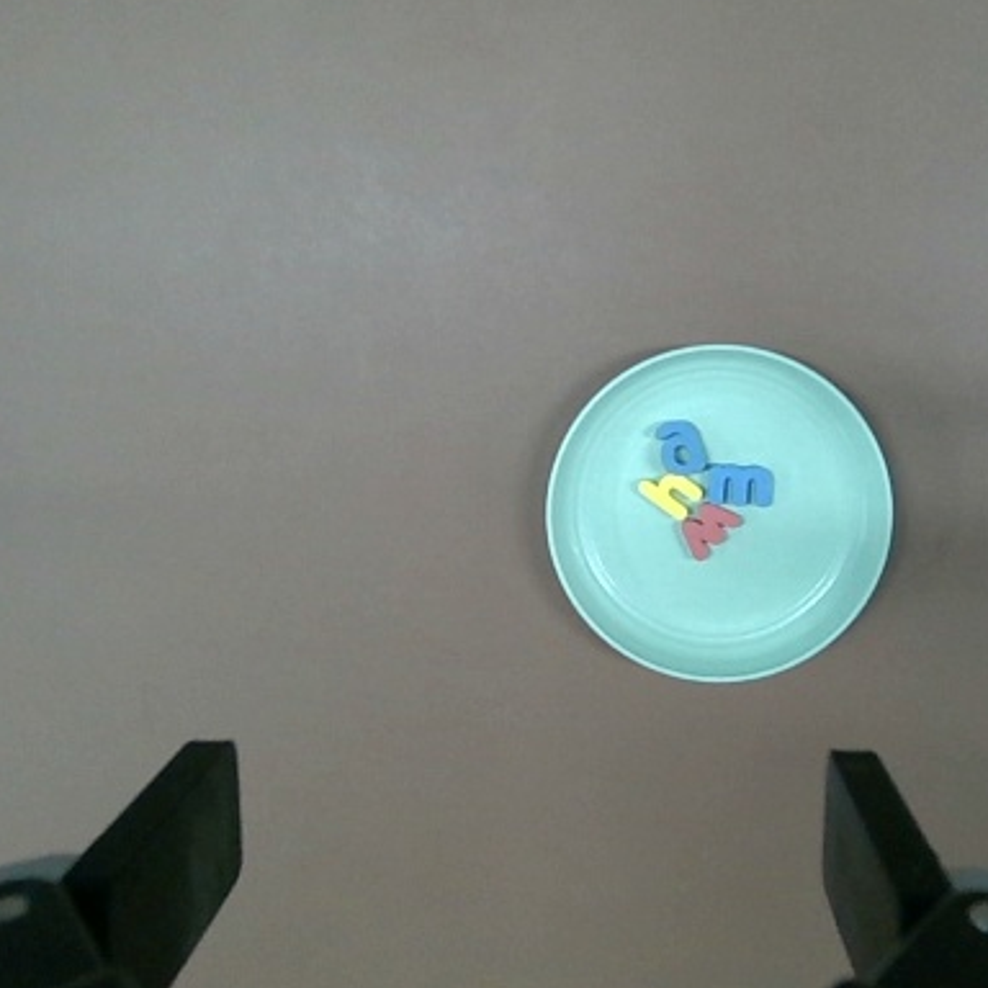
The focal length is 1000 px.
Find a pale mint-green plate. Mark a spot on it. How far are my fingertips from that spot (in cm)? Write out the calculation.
Where the fingertips would meet: at (534, 799), depth ~ 16.4 cm
Pale mint-green plate: at (775, 593), depth ~ 60.4 cm
Ahead = object depth - fingertip depth = 60.4 - 16.4 = 44.0 cm
Right of the fingertips ~ 11.8 cm
Down from the fingertips ~ 4.1 cm
Distance = sqrt(ahead**2 + right**2 + down**2) = sqrt(44.0**2 + 11.8**2 + 4.1**2) = 45.7 cm
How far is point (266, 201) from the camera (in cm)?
60.2
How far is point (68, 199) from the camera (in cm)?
60.8
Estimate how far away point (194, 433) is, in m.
0.620
